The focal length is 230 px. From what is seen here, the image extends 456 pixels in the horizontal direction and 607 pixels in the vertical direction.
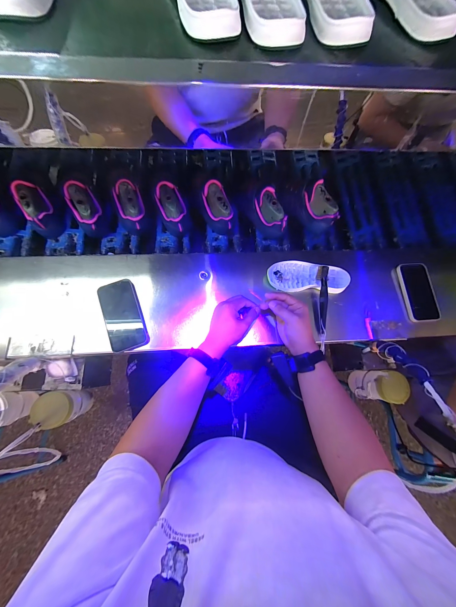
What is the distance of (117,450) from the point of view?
351mm

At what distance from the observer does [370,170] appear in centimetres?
74.8

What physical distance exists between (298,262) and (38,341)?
64.2 cm

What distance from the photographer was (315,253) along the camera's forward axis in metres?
0.622

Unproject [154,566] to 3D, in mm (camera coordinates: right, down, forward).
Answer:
(-72, 260, 224)

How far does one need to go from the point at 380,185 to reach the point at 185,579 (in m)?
1.005

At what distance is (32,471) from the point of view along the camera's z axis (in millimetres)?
1083

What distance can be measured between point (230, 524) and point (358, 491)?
0.208 meters

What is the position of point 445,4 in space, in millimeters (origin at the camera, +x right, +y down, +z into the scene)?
(319, -439, 334)

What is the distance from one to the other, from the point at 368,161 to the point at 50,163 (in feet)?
3.336

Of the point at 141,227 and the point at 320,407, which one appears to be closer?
the point at 320,407

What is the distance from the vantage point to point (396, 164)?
30.45 inches

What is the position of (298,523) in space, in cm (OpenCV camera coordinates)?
(7.9, 24.8, 25.6)

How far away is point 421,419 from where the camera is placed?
64.6cm

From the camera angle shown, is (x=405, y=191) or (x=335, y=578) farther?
(x=405, y=191)

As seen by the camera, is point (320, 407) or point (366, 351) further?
point (366, 351)

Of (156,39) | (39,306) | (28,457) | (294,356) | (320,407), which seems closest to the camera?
(156,39)

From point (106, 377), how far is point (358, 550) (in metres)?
0.660

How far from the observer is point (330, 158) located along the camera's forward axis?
76.3cm

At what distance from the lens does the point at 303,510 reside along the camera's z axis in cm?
27.3

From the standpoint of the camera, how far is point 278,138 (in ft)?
2.055

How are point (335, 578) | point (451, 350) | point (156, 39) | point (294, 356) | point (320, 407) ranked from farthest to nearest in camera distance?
point (451, 350), point (294, 356), point (320, 407), point (156, 39), point (335, 578)

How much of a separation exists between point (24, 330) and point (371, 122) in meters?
1.254
